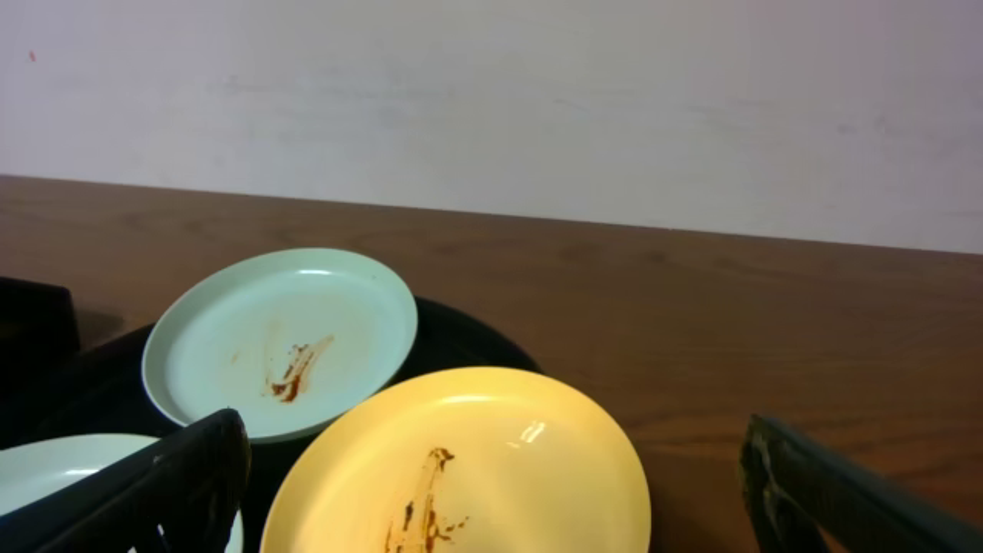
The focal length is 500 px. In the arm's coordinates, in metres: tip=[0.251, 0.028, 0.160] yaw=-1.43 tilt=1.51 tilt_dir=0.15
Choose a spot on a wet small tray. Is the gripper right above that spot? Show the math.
Wet small tray: at (86, 400)
Where the gripper would land: below the picture
Gap right in the picture: about -0.269 m
Gap up in the picture: about 0.176 m
Picture right, in the arm's axes = (cos(yaw), sin(yaw)) = (cos(-1.43), sin(-1.43)) = (0.140, -0.990)
Picture up, in the arm's axes = (-sin(yaw), cos(yaw)) = (0.990, 0.140)
Move = gap right * picture right + gap up * picture up = -0.269 * (0.140, -0.990) + 0.176 * (0.990, 0.140) = (0.137, 0.291) m
Target = tip + move = (0.251, 0.028) + (0.137, 0.291) = (0.388, 0.319) m
Distance to move = sqrt(0.137^2 + 0.291^2) = 0.322 m
Lined up (within 0.02 m)? 0.322 >= 0.02, so no
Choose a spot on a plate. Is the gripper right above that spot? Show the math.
Plate: at (281, 340)
Where the gripper would land: below the picture
Gap right in the picture: about -0.152 m
Gap up in the picture: about 0.223 m
Picture right, in the arm's axes = (cos(yaw), sin(yaw)) = (cos(-1.43), sin(-1.43)) = (0.140, -0.990)
Picture up, in the arm's axes = (-sin(yaw), cos(yaw)) = (0.990, 0.140)
Move = gap right * picture right + gap up * picture up = -0.152 * (0.140, -0.990) + 0.223 * (0.990, 0.140) = (0.199, 0.182) m
Target = tip + move = (0.251, 0.028) + (0.199, 0.182) = (0.450, 0.210) m
Distance to move = sqrt(0.199^2 + 0.182^2) = 0.270 m
Lined up (within 0.02 m)? 0.270 >= 0.02, so no
